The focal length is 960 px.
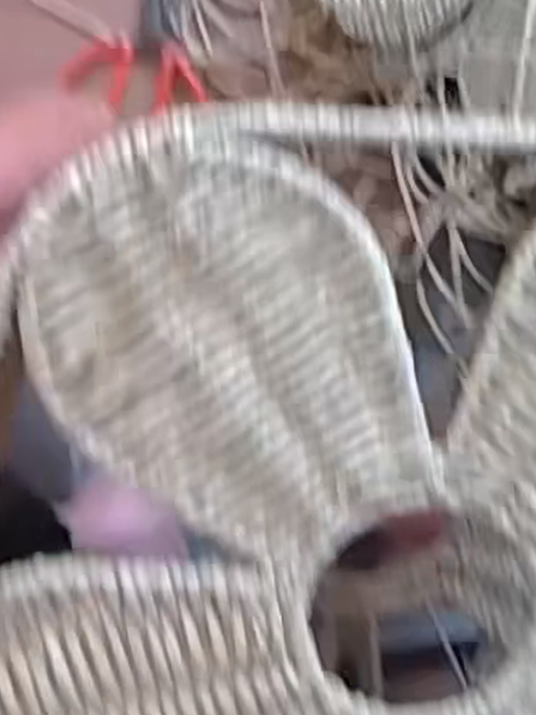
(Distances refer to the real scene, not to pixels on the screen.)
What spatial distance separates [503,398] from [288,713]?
13.0 centimetres

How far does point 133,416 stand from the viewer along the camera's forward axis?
31.5 centimetres

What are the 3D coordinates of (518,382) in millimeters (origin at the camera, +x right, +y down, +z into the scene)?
(83, 8, 313)

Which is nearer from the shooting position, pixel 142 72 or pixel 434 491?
pixel 434 491

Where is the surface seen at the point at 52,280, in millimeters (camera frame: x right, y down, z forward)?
(-66, -24, 301)

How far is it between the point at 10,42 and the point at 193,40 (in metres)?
0.147

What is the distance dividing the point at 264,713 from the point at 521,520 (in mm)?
110

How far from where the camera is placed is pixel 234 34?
2.432 ft

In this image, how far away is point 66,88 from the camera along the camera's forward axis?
73.3cm

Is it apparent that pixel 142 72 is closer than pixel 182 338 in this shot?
No

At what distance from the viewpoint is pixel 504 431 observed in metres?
0.317

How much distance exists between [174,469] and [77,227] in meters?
0.084

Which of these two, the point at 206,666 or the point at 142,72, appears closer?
the point at 206,666

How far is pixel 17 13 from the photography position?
0.754m

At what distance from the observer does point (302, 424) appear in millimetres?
314

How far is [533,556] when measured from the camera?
0.329 m

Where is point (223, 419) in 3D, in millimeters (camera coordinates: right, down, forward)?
(-14, 19, 311)

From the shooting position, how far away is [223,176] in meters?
0.293

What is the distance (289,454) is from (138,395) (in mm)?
52

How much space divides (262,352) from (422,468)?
0.066 meters

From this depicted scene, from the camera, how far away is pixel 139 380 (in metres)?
0.310
